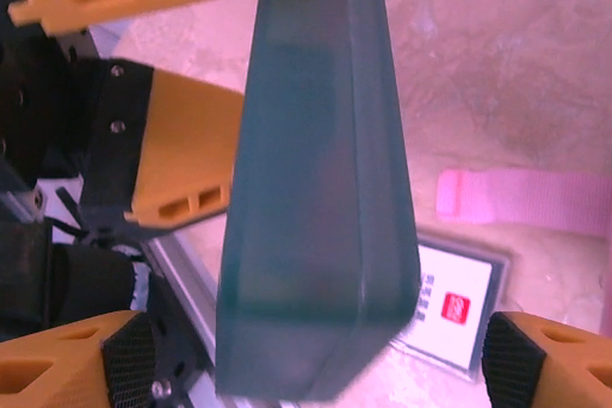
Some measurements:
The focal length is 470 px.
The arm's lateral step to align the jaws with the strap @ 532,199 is 3.7 in to the right.
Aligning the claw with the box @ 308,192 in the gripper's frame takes 0.1 in to the left and 1.4 in up.
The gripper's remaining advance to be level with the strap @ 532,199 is 4.4 in.
